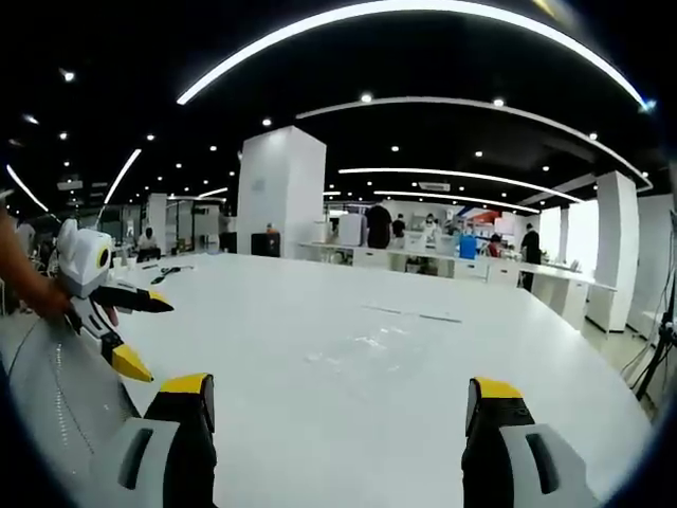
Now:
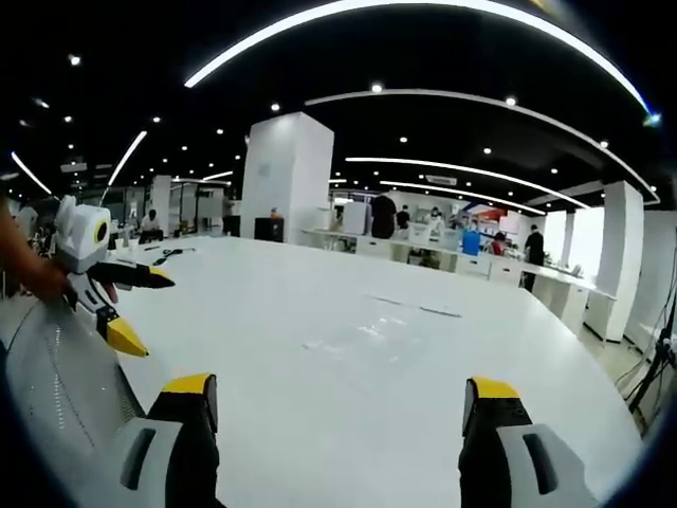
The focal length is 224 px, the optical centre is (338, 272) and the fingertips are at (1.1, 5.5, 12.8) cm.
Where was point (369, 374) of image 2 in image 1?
[371, 384]
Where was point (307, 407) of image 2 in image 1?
[309, 419]
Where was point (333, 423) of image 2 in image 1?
[336, 433]
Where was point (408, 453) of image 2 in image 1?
[413, 458]
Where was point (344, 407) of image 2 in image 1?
[347, 417]
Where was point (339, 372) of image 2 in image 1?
[339, 382]
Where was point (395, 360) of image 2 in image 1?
[396, 369]
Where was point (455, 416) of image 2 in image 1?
[457, 418]
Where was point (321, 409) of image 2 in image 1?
[323, 419]
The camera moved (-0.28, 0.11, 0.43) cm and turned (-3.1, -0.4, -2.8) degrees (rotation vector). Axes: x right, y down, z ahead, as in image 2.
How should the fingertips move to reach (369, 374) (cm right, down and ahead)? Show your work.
In image 1: (371, 384)
Lens distortion: small
Without the rotation = (371, 384) rotated by (3.1, 0.4, 2.8) degrees = (367, 371)
Parallax in y = 371 - 374 = -3 px, too small to triangulate
Depth by eye ≈ 30.1 cm
Right of the camera ≈ 4.6 cm
Down from the camera ≈ 14.9 cm
Offset = (right, down, depth) - fingertips = (4.6, 14.9, 30.1) - (1.1, 5.5, 12.8) = (3.5, 9.4, 17.3) cm
If I closed now, would that point be between the fingertips? no
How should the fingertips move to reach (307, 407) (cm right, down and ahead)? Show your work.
In image 1: (309, 419)
Lens distortion: too large to triangulate
Depth by eye ≈ 22.8 cm
Right of the camera ≈ -3.7 cm
Down from the camera ≈ 16.0 cm
Offset = (right, down, depth) - fingertips = (-3.7, 16.0, 22.8) - (1.1, 5.5, 12.8) = (-4.8, 10.5, 10.0) cm
If I closed now, would that point be between the fingertips? no
